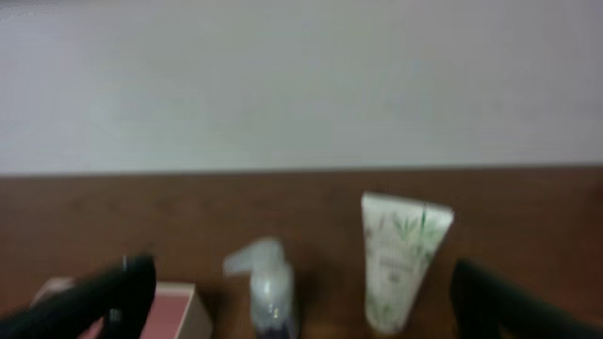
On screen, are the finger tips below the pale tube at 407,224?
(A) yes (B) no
A
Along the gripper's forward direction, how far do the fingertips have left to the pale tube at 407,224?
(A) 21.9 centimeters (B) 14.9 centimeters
B
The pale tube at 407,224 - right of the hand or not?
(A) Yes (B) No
A
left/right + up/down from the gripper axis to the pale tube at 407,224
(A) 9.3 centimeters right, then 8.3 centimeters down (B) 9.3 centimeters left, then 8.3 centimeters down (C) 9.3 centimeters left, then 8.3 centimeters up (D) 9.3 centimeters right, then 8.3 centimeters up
A
